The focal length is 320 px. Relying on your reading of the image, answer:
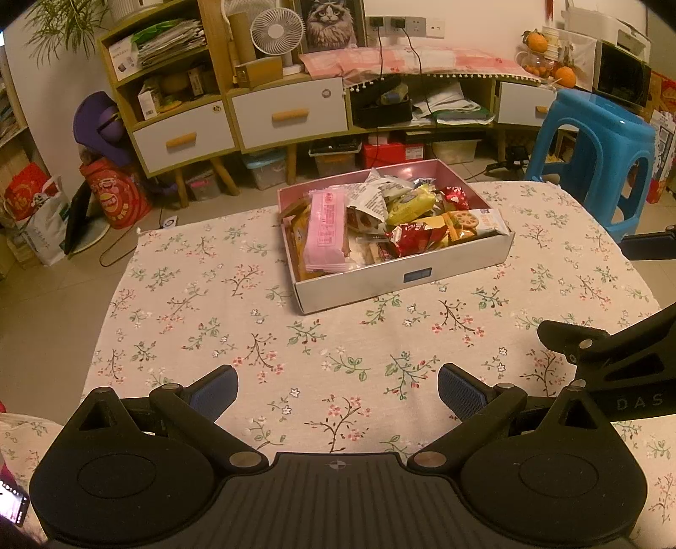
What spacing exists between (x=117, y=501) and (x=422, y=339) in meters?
0.28

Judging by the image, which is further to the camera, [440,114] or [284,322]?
[440,114]

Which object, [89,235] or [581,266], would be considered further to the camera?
[89,235]

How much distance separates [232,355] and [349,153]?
0.92m

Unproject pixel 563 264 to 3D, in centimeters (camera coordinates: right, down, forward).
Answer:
(29.3, -3.7, 33.7)

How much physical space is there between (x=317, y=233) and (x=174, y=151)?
96.7 cm

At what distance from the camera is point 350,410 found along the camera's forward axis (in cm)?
25.9

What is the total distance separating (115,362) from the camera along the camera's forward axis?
31.4cm

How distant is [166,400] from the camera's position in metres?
0.08

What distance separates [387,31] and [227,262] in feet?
3.74

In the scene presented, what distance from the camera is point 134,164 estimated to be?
1007 millimetres

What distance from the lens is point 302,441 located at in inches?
9.60

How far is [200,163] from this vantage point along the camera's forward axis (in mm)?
1032

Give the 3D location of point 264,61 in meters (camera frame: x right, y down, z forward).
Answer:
(-0.240, -0.734, 0.787)

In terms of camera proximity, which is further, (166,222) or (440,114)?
(166,222)

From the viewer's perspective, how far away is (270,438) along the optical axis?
0.814 ft

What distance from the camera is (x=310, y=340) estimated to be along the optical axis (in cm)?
31.3

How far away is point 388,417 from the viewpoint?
0.822ft

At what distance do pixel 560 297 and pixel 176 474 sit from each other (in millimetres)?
389

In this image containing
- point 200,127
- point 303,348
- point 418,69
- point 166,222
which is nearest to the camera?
point 303,348

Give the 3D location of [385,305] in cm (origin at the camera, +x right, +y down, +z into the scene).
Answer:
(4.8, 1.4, 32.6)

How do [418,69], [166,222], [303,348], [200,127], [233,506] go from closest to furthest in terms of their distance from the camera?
1. [233,506]
2. [303,348]
3. [418,69]
4. [200,127]
5. [166,222]

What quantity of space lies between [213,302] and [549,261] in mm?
428
